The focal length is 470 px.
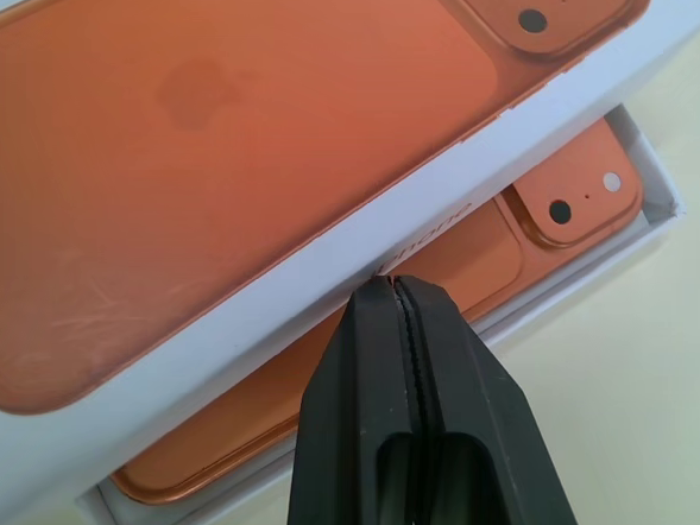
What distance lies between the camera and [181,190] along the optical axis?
0.289 ft

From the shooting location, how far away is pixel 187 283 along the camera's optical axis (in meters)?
0.08

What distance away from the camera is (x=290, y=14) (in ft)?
0.32

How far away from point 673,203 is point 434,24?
0.331 feet

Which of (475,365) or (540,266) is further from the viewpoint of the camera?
(540,266)

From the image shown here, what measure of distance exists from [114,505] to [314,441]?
0.273 ft

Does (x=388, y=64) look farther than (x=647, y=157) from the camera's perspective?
No

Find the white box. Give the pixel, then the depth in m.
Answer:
[655, 227], 0.146 m

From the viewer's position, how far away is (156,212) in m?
0.09

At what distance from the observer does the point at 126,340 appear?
0.08 meters

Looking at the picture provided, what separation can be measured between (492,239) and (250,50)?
0.08m

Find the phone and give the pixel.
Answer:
(464,254)

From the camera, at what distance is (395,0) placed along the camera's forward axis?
10.1cm

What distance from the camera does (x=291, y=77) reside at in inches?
3.70

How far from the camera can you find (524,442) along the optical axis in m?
0.06

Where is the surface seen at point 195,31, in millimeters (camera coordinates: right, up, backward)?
(-31, 47, -94)

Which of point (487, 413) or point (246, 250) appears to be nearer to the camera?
point (487, 413)

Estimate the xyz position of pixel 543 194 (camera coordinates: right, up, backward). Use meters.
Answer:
(0.054, 0.019, -0.131)
